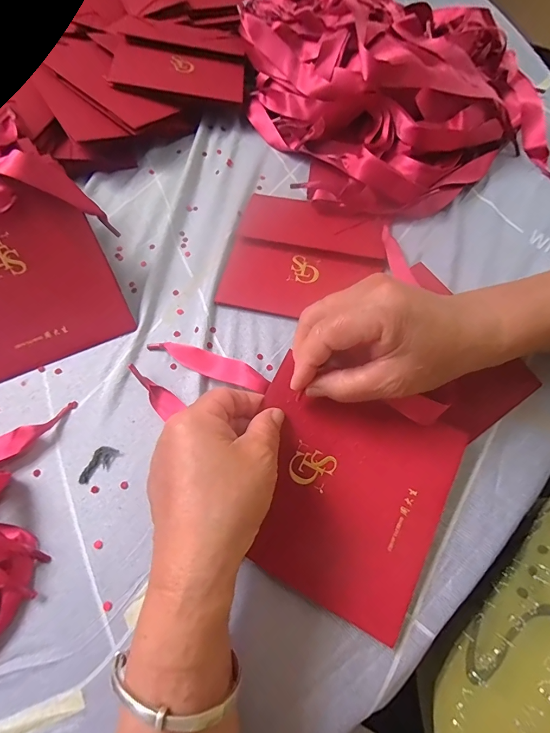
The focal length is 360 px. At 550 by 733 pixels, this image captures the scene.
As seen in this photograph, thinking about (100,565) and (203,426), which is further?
(100,565)

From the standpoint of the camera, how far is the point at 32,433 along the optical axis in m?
0.266

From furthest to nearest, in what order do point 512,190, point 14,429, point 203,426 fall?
point 512,190 → point 14,429 → point 203,426

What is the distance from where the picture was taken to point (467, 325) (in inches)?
8.11

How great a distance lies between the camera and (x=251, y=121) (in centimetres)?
41.0

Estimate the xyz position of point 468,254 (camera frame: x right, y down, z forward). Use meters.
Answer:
(0.178, -0.103, 0.332)

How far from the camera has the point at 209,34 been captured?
1.448ft

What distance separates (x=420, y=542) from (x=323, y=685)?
98mm

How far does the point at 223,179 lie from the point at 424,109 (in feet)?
0.702

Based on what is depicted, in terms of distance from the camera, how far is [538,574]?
0.758ft

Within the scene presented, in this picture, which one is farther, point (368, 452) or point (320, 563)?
point (368, 452)

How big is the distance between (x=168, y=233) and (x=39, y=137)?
0.560ft

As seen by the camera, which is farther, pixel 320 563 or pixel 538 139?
pixel 538 139

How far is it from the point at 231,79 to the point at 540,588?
547 millimetres

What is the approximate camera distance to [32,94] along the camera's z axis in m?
0.371

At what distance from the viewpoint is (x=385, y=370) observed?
21.3cm

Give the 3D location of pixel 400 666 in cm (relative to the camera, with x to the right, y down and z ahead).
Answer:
(7.4, 17.7, 21.2)

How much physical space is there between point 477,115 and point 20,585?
54.0cm

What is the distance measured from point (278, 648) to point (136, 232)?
360 mm

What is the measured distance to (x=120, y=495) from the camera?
257 mm

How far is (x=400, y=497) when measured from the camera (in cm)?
23.8

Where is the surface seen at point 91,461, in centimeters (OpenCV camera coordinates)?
(-13.4, 7.0, 26.4)

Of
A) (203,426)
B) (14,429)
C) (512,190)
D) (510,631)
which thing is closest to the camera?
(203,426)
